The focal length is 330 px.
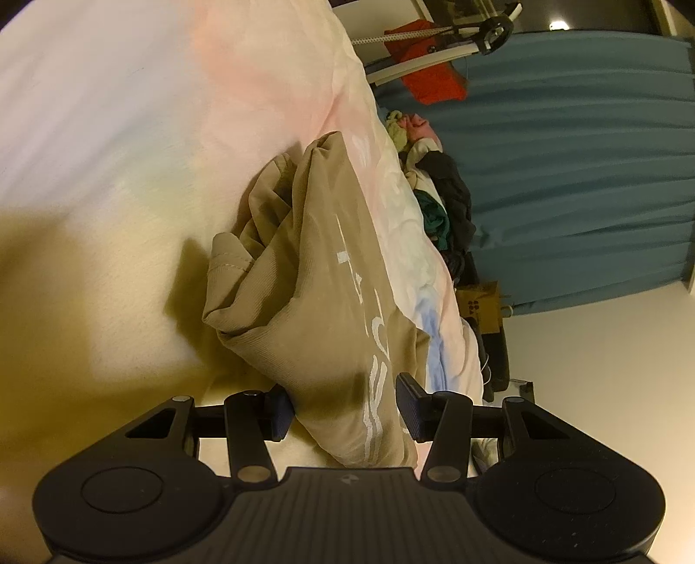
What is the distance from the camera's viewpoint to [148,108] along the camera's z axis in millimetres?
116

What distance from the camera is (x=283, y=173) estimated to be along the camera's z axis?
8.30 inches

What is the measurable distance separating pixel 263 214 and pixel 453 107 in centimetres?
155.6

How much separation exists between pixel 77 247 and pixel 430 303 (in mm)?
548

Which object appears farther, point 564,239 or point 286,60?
point 564,239

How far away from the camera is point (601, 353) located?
1580mm

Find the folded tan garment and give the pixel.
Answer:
(313, 269)

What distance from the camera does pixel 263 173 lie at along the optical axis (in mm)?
195

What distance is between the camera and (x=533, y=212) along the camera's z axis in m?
1.558

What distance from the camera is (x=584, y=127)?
1.178 meters

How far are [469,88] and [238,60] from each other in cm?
150.2

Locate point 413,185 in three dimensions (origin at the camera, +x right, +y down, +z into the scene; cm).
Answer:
(23.7, -43.9, 118.4)

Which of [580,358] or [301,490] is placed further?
[580,358]

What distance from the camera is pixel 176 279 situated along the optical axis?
0.133 metres

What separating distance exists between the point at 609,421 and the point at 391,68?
6.690ft

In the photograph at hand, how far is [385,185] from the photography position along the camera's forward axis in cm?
46.6

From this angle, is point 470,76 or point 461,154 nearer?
point 470,76

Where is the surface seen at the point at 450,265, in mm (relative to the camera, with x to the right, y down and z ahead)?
(430, -145, 1366)
